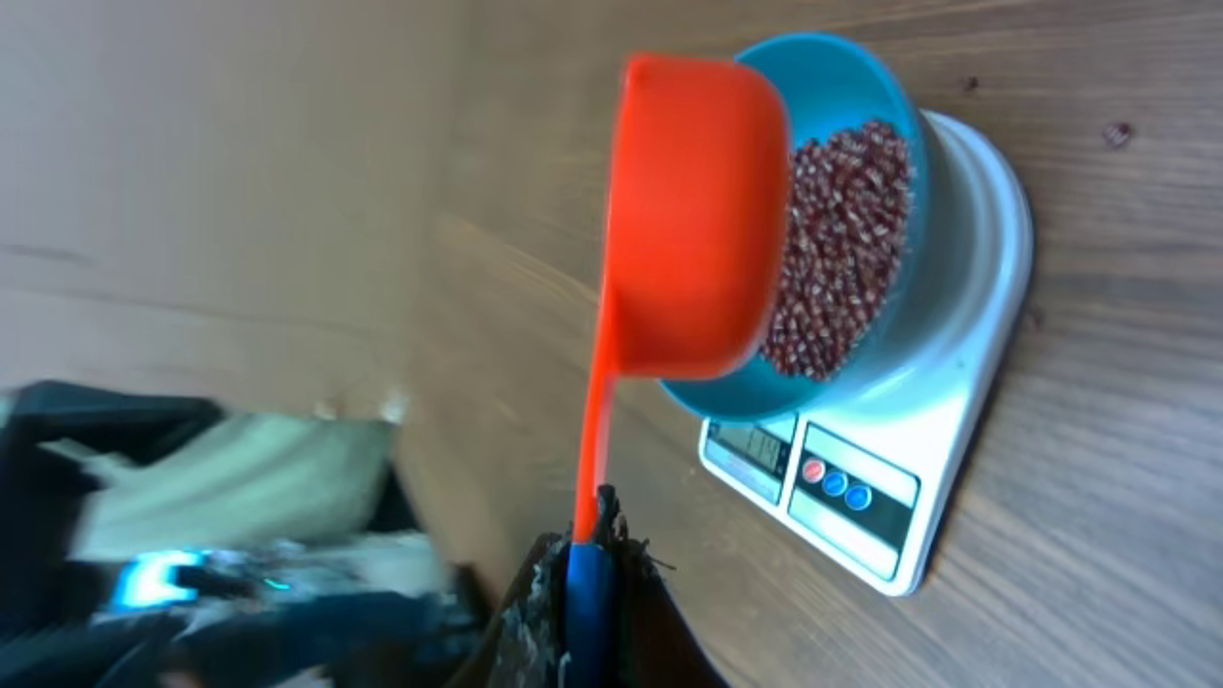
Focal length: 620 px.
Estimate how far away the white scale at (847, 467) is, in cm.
29.6
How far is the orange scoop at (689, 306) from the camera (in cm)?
10.6
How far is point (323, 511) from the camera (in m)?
1.22
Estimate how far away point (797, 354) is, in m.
0.30
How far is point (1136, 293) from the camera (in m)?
0.23
